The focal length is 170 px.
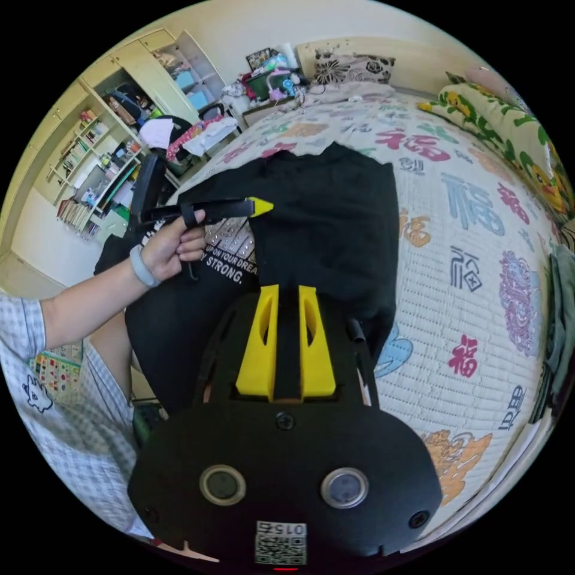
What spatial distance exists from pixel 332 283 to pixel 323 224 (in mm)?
102

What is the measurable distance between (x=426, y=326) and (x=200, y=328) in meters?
0.336

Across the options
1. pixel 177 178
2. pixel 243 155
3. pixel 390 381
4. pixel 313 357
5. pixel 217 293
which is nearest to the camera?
pixel 313 357

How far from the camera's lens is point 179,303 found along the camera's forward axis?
0.305m

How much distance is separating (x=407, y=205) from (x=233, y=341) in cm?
31.2

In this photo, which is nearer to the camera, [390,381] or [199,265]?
[390,381]

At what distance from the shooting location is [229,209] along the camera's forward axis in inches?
8.73

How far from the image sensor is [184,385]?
0.797 feet

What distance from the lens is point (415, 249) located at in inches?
7.52

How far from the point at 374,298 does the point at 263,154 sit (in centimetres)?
56.3

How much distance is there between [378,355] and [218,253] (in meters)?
0.318

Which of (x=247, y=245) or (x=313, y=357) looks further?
(x=247, y=245)

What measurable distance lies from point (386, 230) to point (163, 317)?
0.457m

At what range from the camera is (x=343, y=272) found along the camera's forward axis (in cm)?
20.7

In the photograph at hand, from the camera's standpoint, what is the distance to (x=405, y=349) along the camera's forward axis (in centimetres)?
15.8

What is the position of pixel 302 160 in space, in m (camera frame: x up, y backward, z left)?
(0.326, -0.344, -0.035)

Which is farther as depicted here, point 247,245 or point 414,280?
point 247,245

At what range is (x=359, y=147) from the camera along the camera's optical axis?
315mm

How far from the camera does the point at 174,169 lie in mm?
1618

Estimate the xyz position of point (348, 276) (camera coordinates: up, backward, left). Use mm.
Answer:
(18, -201, -75)

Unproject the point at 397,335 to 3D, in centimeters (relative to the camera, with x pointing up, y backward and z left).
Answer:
(-5.2, -16.7, -12.6)

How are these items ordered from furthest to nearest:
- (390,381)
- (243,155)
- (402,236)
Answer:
(243,155) > (402,236) > (390,381)

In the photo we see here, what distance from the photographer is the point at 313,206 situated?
0.268 m
